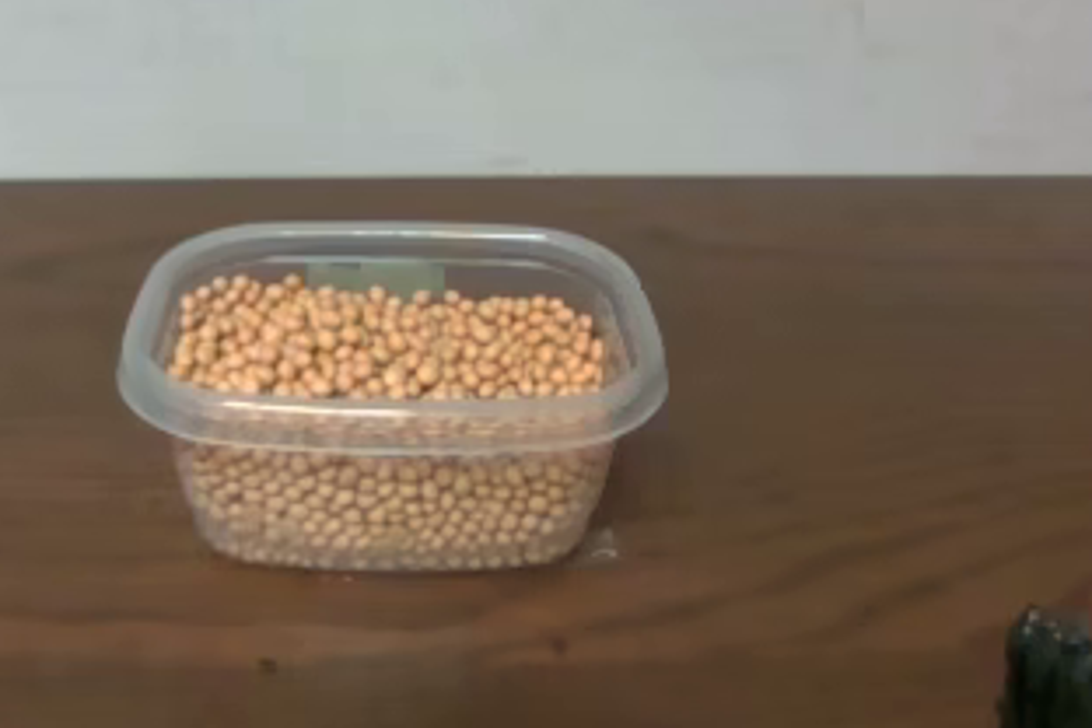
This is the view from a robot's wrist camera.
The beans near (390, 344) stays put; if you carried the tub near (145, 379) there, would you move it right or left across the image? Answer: right
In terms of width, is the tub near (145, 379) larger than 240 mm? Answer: no
